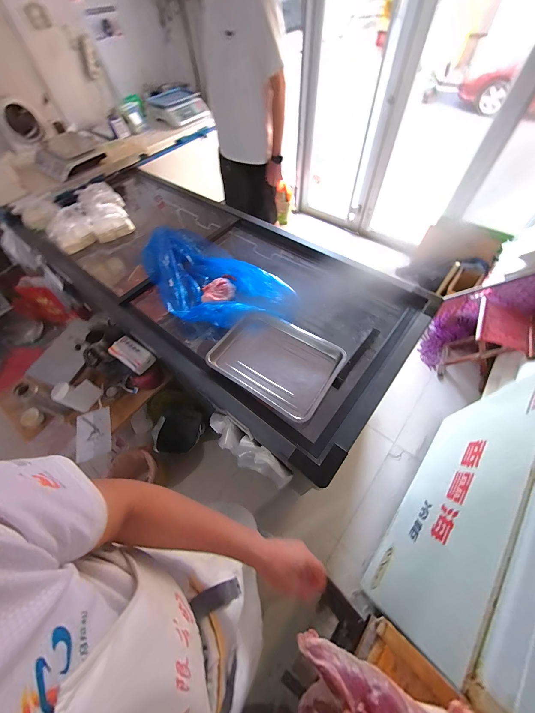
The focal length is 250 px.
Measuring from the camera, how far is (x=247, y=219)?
4.248 ft

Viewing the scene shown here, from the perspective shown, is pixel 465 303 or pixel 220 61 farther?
pixel 465 303

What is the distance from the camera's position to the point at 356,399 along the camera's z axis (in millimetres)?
794

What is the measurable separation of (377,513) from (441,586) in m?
0.77

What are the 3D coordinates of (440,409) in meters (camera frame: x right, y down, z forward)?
(1.190, 0.366, 1.749)

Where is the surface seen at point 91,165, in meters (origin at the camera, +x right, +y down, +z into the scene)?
(-1.105, -1.202, 1.604)

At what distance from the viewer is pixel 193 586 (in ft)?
1.43

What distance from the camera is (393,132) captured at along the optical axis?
6.891 feet

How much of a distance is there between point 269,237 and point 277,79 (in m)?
0.78

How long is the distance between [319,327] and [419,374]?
1.35 metres

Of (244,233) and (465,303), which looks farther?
(465,303)

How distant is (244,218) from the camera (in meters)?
1.30

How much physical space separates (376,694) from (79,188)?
7.644 feet

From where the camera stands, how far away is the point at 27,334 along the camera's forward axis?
2135 mm

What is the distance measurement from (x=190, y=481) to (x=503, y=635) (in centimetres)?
133.0

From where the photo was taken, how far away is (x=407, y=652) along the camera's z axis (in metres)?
0.49

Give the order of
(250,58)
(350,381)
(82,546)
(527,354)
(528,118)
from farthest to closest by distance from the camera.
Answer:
(528,118)
(527,354)
(250,58)
(350,381)
(82,546)

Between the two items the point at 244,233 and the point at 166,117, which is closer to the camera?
the point at 244,233

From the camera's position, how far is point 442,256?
224.0 cm

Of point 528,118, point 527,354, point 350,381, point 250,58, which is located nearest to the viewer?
point 350,381

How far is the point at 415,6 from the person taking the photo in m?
1.61

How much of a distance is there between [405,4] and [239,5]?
1425mm

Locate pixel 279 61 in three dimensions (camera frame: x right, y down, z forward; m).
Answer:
(0.056, -1.408, 1.214)
